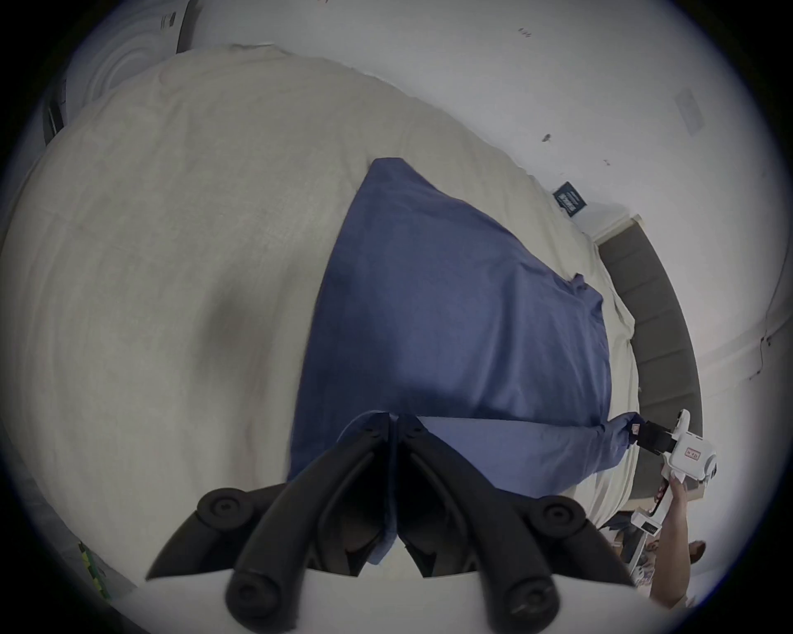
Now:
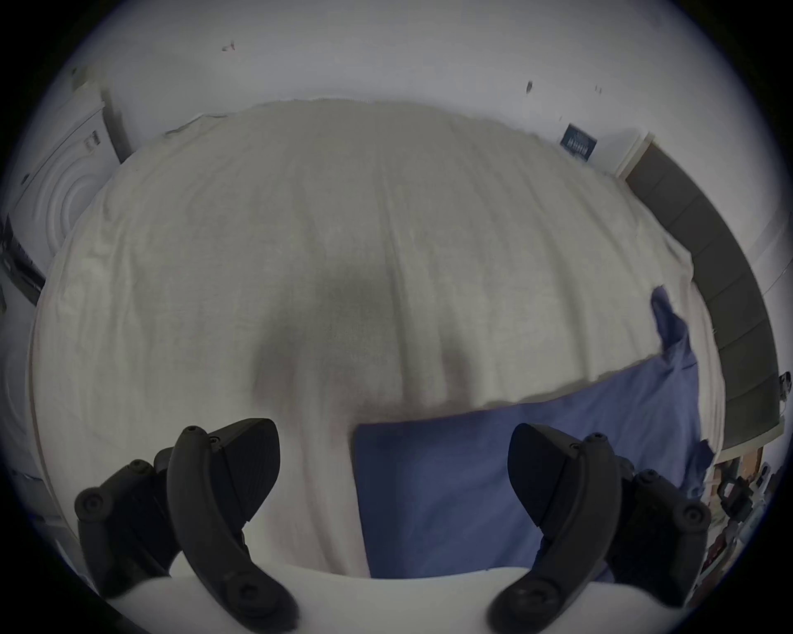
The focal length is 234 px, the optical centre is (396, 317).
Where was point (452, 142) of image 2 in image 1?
[461, 152]
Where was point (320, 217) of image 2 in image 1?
[355, 150]
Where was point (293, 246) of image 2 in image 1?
[332, 157]
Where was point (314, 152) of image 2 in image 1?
[360, 112]
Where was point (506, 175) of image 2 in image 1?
[492, 189]
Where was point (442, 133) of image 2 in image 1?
[457, 143]
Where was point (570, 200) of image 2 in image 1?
[536, 228]
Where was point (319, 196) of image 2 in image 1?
[357, 139]
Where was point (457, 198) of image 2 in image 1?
[449, 183]
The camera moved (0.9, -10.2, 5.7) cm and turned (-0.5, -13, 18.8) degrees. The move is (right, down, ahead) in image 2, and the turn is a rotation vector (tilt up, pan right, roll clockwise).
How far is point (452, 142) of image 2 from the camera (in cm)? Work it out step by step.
Same point in image 1: (461, 152)
Lens distortion: too large to triangulate
Depth by eye ≈ 33.6 cm
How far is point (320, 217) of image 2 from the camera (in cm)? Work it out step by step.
Same point in image 1: (355, 150)
Lens distortion: too large to triangulate
Depth by eye ≈ 20.2 cm
